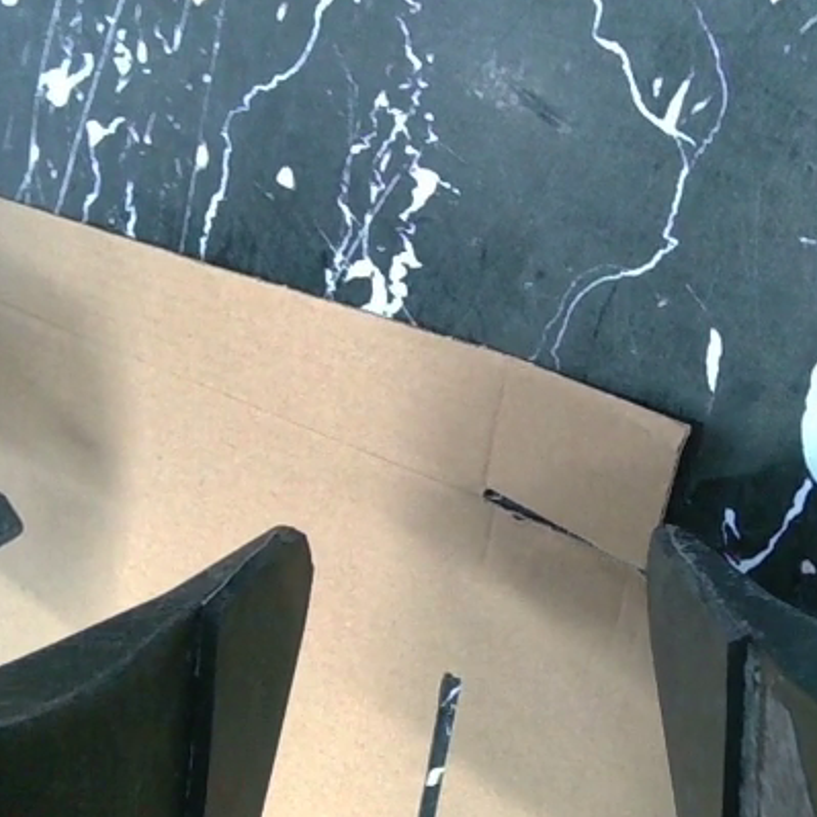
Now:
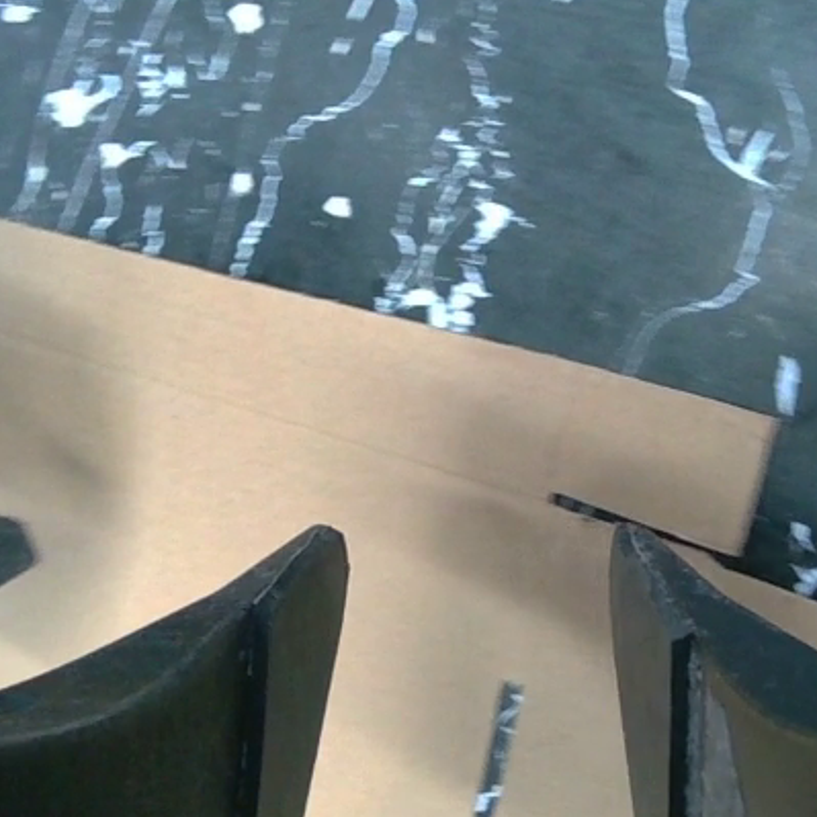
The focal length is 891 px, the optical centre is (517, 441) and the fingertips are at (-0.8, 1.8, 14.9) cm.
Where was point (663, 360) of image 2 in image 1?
[590, 333]
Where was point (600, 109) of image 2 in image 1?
[522, 64]
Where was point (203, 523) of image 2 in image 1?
[184, 499]
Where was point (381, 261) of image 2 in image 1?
[327, 232]
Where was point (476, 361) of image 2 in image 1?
[412, 351]
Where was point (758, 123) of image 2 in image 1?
[680, 71]
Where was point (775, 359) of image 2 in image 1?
[701, 331]
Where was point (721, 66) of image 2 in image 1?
[641, 10]
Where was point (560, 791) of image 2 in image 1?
[494, 783]
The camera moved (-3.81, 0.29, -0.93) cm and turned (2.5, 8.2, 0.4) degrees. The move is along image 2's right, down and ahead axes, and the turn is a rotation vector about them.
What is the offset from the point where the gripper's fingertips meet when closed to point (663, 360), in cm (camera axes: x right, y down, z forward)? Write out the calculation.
Same point in image 1: (590, 333)
Lens distortion: small
With the camera's turn undone = (590, 333) rotated by (-2.5, -8.2, -0.4) degrees = (462, 372)
Disparity in x = 462 - 663 = -201 px
Pixels from centre = 462 - 517 = -55 px
Depth = (focal length · move right - pixels from centre · move ahead) / disparity = (891 · (-3.81) - (-55) · (-0.93)) / (-201) = (-3394.71 - 51.15) / (-201) = -3445.86 / (-201) = 17.1 cm
Right of the camera = (x - centre x) · depth / focal length = (663 - 517) · 17.1 / 891 = 2.8 cm
Down from the camera = (y - centre y) · depth / focal length = (360 - 441) · 17.1 / 891 = -1.6 cm
From the fingertips = (right, down, depth) - fingertips = (2.8, -1.6, 17.1) - (-0.8, 1.8, 14.9) = (3.6, -3.4, 2.2) cm
If I closed now, would that point be between the fingertips? no
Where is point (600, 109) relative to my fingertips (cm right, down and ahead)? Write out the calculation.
Same point in image 1: (522, 64)
Lens distortion: small
With the camera's turn undone = (522, 64) rotated by (-2.5, -8.2, -0.4) degrees = (392, 106)
Disparity in x = 392 - 600 = -208 px
Pixels from centre = 392 - 517 = -125 px
Depth = (focal length · move right - pixels from centre · move ahead) / disparity = (891 · (-3.81) - (-125) · (-0.93)) / (-208) = (-3394.71 - 116.25) / (-208) = -3510.96 / (-208) = 16.9 cm
Right of the camera = (x - centre x) · depth / focal length = (600 - 517) · 16.9 / 891 = 1.6 cm
Down from the camera = (y - centre y) · depth / focal length = (109 - 441) · 16.9 / 891 = -6.3 cm
From the fingertips = (right, down, depth) - fingertips = (1.6, -6.3, 16.9) - (-0.8, 1.8, 14.9) = (2.4, -8.1, 2.0) cm
If I closed now, would that point be between the fingertips? no
